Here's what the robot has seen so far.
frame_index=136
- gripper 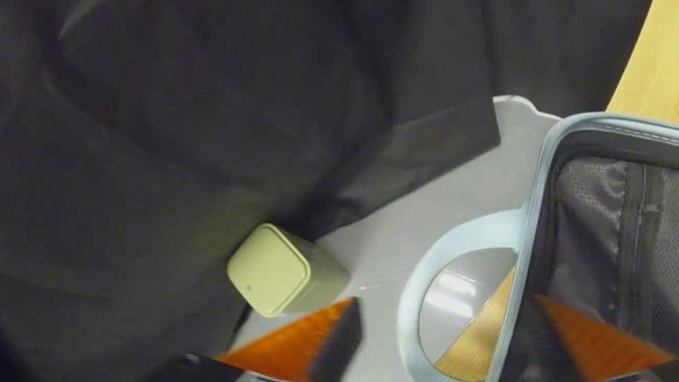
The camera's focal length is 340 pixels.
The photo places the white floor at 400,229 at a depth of 97.9 cm.
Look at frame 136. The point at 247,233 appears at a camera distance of 73.7 cm.
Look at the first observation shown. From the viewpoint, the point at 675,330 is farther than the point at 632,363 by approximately 5.6 cm.
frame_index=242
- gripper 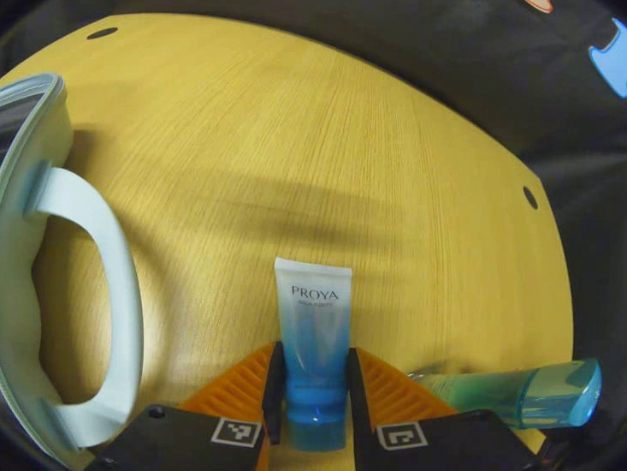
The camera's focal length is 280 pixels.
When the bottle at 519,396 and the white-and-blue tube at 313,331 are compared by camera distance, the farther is the white-and-blue tube.
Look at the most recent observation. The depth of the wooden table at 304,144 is 22.5 cm.
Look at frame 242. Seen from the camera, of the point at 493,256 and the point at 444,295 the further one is the point at 493,256.
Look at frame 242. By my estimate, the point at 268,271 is 16.5 cm from the camera.
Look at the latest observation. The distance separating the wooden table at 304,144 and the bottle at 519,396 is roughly 24.6 cm.
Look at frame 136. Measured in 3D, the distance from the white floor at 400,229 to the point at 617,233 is 82.3 cm.
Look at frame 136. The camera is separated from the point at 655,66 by 20.2 cm.
